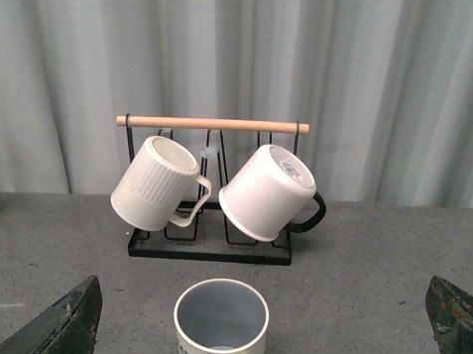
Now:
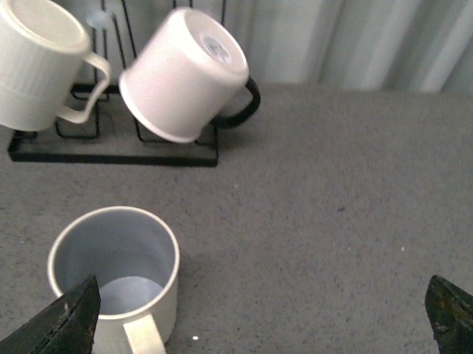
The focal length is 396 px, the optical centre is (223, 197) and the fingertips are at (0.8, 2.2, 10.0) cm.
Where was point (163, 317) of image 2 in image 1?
out of view
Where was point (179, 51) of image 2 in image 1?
[265, 171]
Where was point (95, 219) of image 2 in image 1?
[203, 287]
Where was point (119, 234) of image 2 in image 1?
[220, 302]
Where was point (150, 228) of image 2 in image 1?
[245, 297]
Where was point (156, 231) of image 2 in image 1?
[249, 300]
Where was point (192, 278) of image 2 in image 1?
[273, 351]
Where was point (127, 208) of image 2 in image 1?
[227, 280]
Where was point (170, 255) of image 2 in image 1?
[261, 318]
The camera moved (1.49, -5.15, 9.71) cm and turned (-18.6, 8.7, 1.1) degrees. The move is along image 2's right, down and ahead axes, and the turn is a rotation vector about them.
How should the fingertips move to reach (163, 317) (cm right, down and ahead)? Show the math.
In image 1: out of view, so can't triangulate
Depth by eye ~ 26.6 cm
Right of the camera = (x - centre x) * depth / focal length = (163 - 223) * 26.6 / 396 = -4.0 cm
Down from the camera = (y - centre y) * depth / focal length = (317 - 197) * 26.6 / 396 = 8.1 cm
From the fingertips = (right, down, depth) - fingertips = (-4.0, 8.1, 26.6) - (0.8, 2.2, 10.0) = (-4.8, 5.9, 16.6) cm
Between the fingers? no
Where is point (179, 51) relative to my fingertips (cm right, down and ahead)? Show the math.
In image 1: (265, 171)
Lens distortion: small
With the camera's turn undone = (265, 171) rotated by (18.6, -8.7, -1.1) degrees = (203, 34)
Parallax in x = 203 - 179 = 24 px
Pixels from centre = 203 - 223 = -20 px
Depth = (focal length * move right - pixels from centre * move ahead) / parallax = (396 * 1.49 - (-20) * 9.71) / 24 = (590.04 - (-194.2)) / 24 = 784.24 / 24 = 32.7 cm
Right of the camera = (x - centre x) * depth / focal length = (179 - 223) * 32.7 / 396 = -3.6 cm
Down from the camera = (y - centre y) * depth / focal length = (51 - 197) * 32.7 / 396 = -12.1 cm
From the fingertips = (right, down, depth) - fingertips = (-3.6, -12.1, 32.7) - (0.8, 2.2, 10.0) = (-4.4, -14.3, 22.7) cm
Between the fingers? no
